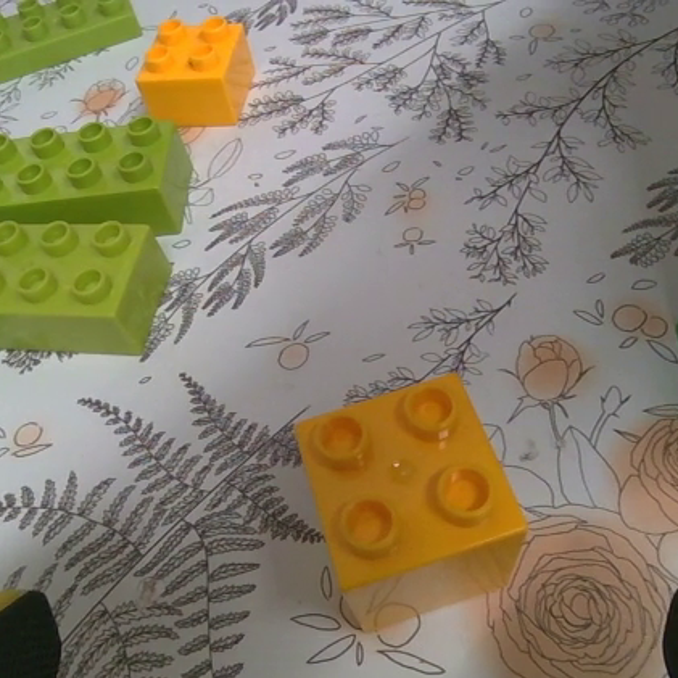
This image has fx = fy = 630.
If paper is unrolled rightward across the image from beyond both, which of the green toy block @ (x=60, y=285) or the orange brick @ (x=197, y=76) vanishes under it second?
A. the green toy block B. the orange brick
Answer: B.
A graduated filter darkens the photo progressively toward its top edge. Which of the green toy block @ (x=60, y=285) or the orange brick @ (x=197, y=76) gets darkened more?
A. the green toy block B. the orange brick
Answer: B.
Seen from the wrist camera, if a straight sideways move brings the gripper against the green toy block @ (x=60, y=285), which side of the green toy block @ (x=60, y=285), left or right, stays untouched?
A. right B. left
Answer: B.
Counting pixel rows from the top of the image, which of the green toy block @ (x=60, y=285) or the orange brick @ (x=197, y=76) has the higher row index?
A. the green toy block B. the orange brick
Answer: A.
